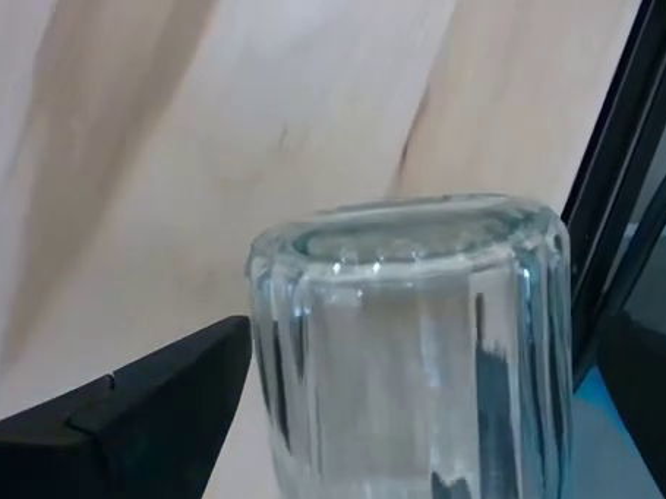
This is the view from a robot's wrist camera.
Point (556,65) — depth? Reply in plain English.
Along the camera's viewing axis, point (556,65) is 5.0 inches out.
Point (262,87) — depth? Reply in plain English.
Along the camera's viewing axis, point (262,87) is 4.7 inches out.
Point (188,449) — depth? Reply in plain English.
Along the camera's viewing axis, point (188,449) is 3.3 inches out.
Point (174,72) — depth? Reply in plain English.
Along the camera's viewing axis, point (174,72) is 4.5 inches out.
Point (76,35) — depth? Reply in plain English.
Along the camera's viewing axis, point (76,35) is 4.4 inches out.
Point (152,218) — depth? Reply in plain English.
Along the camera's viewing axis, point (152,218) is 4.7 inches out.
